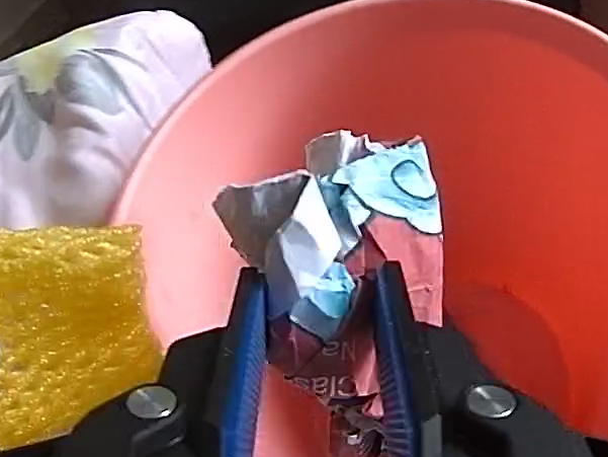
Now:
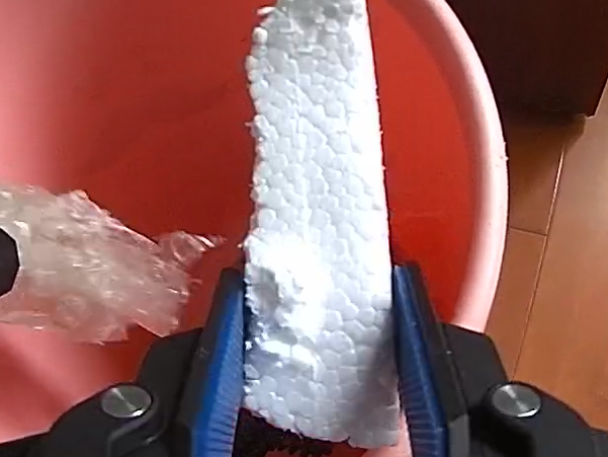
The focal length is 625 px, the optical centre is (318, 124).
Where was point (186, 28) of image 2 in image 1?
[413, 104]
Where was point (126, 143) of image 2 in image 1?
hidden
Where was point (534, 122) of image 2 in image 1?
out of view
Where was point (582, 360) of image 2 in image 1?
out of view
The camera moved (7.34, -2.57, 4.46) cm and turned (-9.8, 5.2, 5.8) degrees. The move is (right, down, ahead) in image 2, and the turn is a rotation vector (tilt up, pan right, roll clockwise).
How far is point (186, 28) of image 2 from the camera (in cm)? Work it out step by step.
Same point in image 1: (413, 104)
Lens distortion: small
Without the rotation = (413, 104) rotated by (9.8, -5.2, -5.8) degrees = (349, -11)
Shift in x = 349 - 186 = 163 px
Pixels from centre = 349 - 318 = 31 px
Depth = (focal length * move right - pixels from centre * move ahead) / shift = (625 * 7.34 - 31 * 4.46) / 163 = (4587.5 - 138.26) / 163 = 4449.24 / 163 = 27.3 cm
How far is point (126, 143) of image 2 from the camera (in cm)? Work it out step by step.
Same point in image 1: hidden, so can't triangulate
Estimated depth: about 30.8 cm
